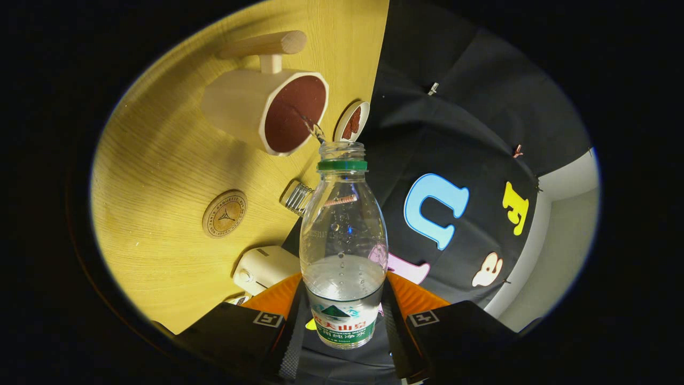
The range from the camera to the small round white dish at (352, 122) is 0.520 metres.
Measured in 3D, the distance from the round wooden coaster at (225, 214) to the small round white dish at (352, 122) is 0.479 metres.
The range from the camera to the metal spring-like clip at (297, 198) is 0.402 metres.
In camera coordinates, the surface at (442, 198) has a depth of 0.694 metres.
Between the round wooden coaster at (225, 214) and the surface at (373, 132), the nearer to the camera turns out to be the round wooden coaster at (225, 214).
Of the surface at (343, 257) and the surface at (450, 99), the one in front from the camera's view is the surface at (343, 257).
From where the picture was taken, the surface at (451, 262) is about 0.645 metres away.
